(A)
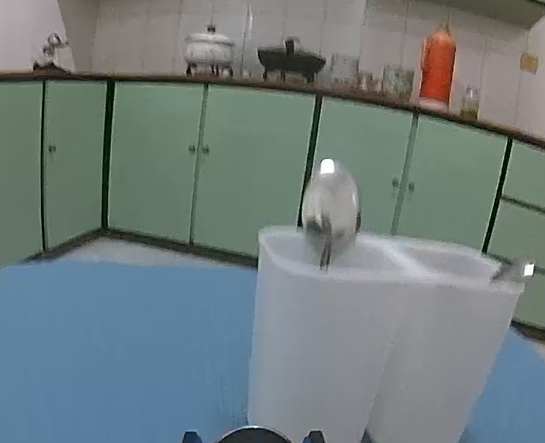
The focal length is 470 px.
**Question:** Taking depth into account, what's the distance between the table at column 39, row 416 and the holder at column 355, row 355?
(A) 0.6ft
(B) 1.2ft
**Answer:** A

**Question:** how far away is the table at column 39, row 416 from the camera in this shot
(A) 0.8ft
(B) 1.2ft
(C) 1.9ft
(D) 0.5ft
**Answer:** A

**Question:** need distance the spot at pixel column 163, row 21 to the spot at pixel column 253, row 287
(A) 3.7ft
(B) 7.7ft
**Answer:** B

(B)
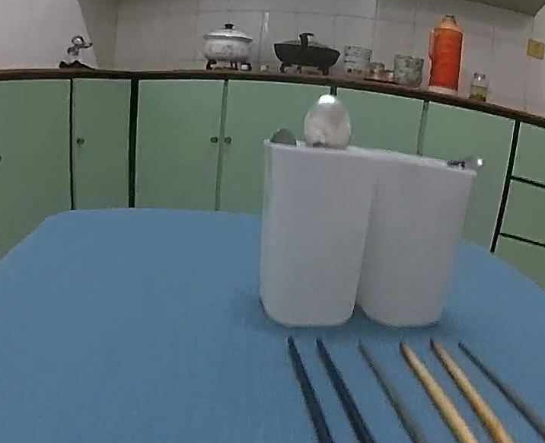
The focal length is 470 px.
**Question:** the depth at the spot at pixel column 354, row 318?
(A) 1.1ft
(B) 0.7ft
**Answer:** A

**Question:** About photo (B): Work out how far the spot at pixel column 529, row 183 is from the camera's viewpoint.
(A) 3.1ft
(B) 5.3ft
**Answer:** B

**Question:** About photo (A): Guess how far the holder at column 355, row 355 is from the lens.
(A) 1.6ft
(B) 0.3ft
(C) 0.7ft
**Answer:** C

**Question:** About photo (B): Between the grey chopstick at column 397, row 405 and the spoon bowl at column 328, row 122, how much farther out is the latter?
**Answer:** 0.4ft

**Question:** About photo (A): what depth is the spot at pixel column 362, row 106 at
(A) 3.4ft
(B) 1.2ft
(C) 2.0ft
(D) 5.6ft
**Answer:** D

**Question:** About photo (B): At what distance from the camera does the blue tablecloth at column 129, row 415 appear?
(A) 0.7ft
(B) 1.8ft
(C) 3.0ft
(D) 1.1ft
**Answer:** A

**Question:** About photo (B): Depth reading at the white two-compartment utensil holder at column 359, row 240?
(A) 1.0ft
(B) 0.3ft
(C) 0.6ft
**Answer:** A

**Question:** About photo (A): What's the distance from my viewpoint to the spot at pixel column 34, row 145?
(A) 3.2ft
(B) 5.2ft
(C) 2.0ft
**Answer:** B

